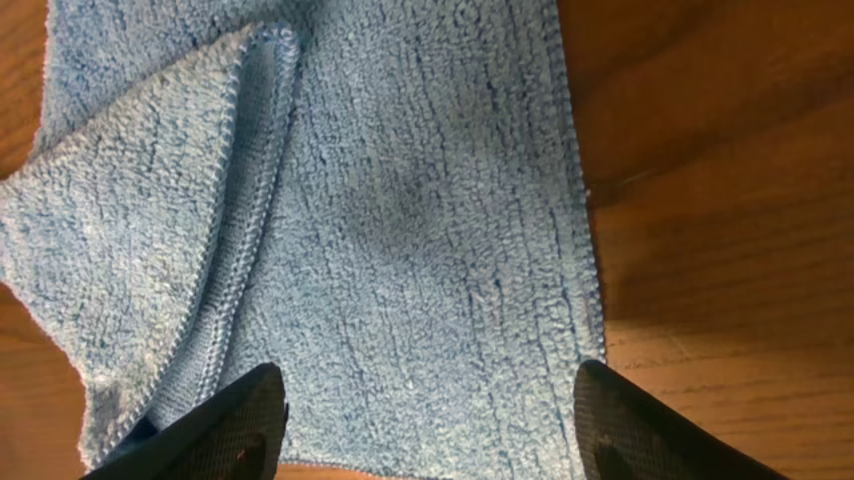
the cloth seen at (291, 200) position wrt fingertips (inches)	1.6 to the left, 1.1 up, 2.0 forward
